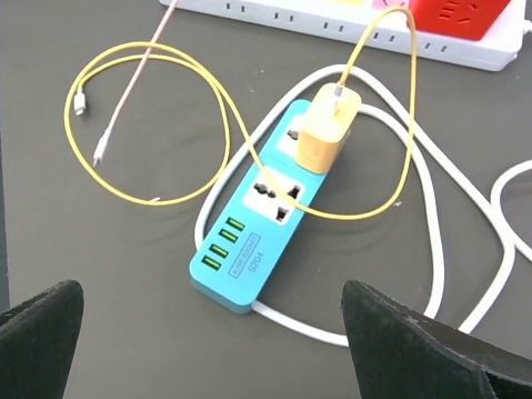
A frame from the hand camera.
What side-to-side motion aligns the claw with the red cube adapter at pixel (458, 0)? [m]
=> 0.172 m right
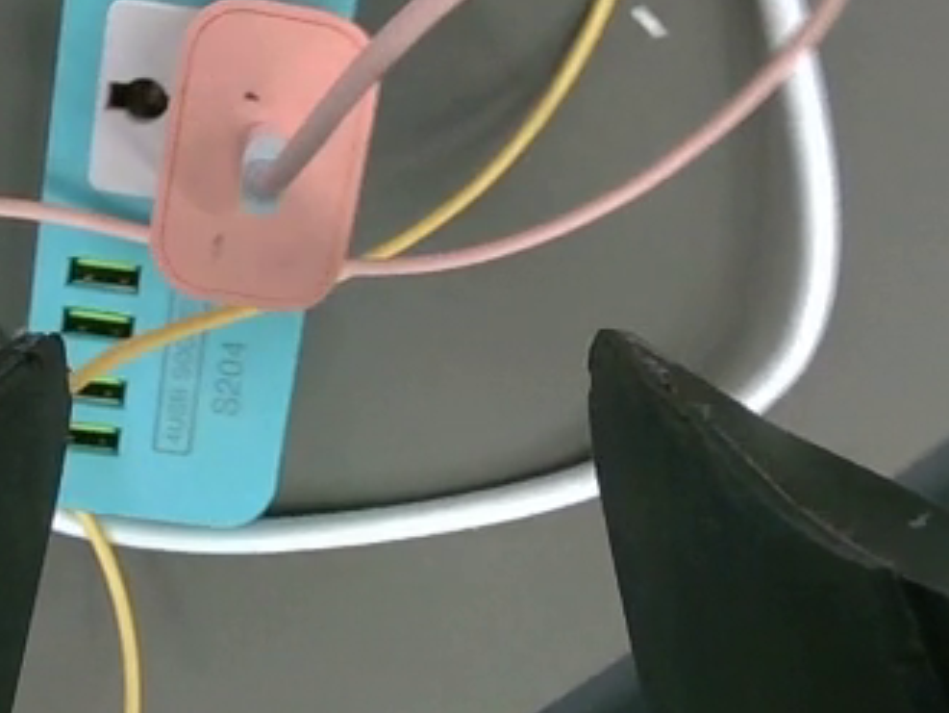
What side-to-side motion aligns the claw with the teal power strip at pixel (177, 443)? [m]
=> 0.027 m left
